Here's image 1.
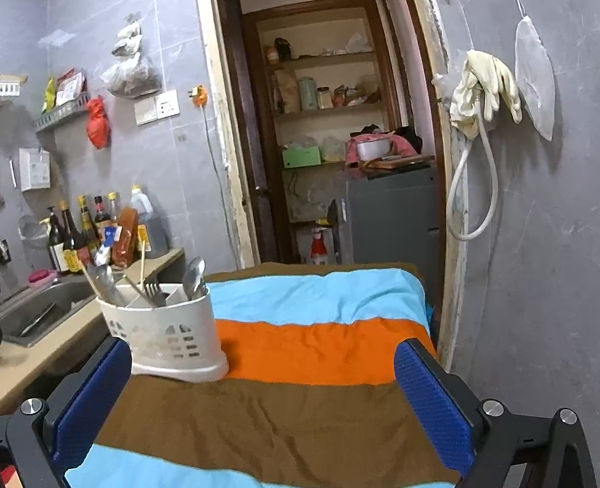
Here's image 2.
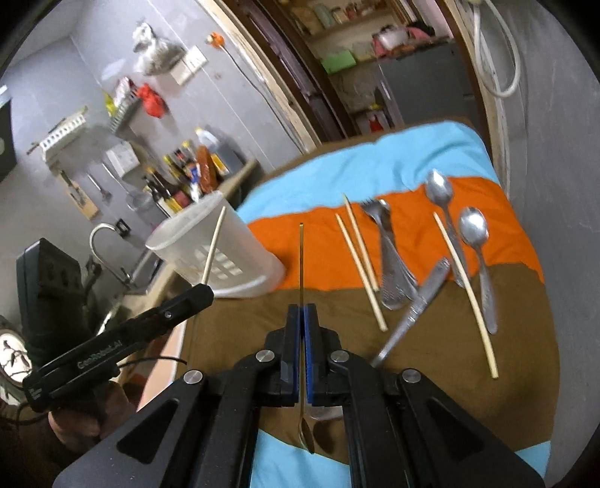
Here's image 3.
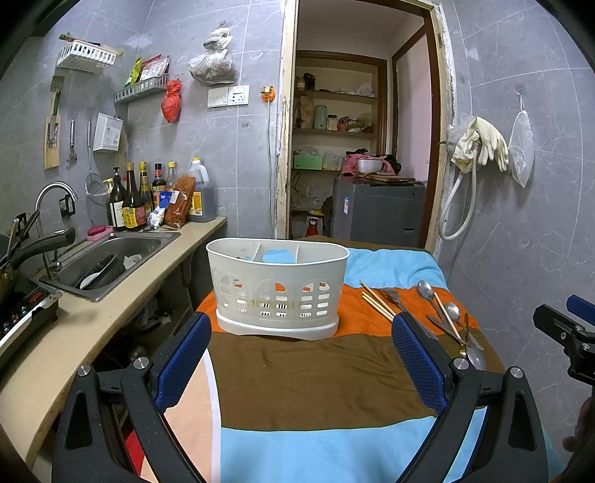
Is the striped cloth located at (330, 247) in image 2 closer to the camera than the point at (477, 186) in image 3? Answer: yes
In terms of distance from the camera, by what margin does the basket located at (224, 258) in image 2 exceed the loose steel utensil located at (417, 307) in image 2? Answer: 0.087 m
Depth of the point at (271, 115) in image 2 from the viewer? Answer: 0.727 m
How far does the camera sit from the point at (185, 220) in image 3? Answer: 0.853 m
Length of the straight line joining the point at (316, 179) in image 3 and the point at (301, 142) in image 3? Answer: 0.394 m
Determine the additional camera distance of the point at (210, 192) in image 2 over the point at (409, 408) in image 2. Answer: 0.804 m
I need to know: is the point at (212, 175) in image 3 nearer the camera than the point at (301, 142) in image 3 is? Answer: yes
